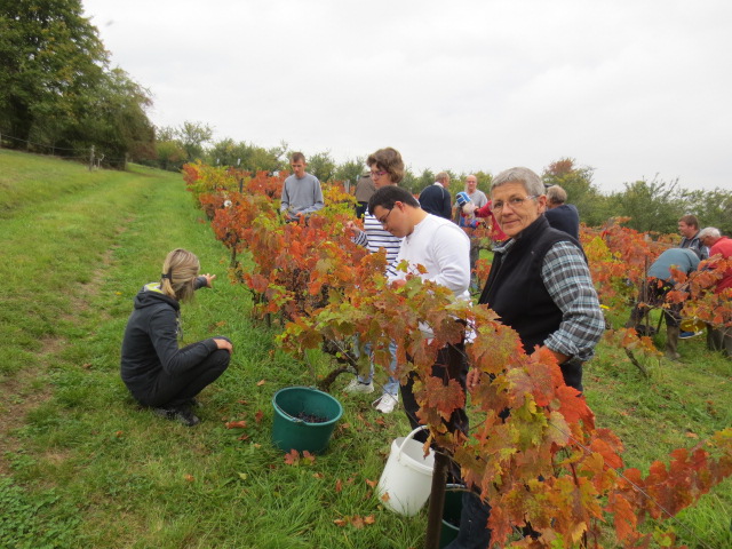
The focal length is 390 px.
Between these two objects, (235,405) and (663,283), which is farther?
(663,283)

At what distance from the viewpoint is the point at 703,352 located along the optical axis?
19.2ft

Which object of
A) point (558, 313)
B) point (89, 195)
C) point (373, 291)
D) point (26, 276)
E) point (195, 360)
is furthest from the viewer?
point (89, 195)

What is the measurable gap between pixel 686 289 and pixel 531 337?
521cm

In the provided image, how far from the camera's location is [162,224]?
31.2 ft

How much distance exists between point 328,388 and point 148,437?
1.35 m

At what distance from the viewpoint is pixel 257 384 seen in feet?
10.8

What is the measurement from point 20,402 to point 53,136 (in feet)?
108

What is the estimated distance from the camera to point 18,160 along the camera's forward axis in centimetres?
1505

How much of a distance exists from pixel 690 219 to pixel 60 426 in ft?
27.8

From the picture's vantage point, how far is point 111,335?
3.79 meters

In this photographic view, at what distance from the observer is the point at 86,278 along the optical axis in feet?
17.0

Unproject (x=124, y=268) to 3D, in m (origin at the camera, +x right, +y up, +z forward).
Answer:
(-3.79, 0.10, 6.05)

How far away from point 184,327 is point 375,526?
3015mm

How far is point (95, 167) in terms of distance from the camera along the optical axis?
76.1 feet

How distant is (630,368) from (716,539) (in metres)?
3.04

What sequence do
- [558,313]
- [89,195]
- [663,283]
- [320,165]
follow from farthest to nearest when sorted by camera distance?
[320,165] > [89,195] > [663,283] > [558,313]

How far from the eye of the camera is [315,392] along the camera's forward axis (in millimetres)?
2828

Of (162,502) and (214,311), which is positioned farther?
(214,311)

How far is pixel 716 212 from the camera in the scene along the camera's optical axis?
22.4 m

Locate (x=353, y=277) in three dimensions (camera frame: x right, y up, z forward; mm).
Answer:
(-88, -21, 2822)

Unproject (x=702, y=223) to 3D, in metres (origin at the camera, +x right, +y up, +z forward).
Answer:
(19.00, 2.87, 21.78)

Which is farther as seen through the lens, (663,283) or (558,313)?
(663,283)
